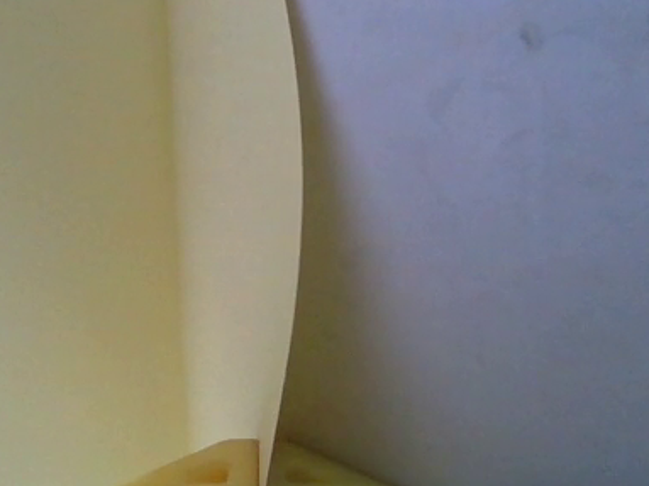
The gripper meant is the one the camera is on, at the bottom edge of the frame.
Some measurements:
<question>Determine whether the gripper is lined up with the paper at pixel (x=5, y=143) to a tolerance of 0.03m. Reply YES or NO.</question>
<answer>NO</answer>
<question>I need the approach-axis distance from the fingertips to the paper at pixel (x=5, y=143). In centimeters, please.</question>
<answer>Looks like 2.6cm.</answer>
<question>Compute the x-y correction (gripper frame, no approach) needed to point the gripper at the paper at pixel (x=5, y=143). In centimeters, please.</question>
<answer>It's 3.8cm left and 4.0cm up.</answer>
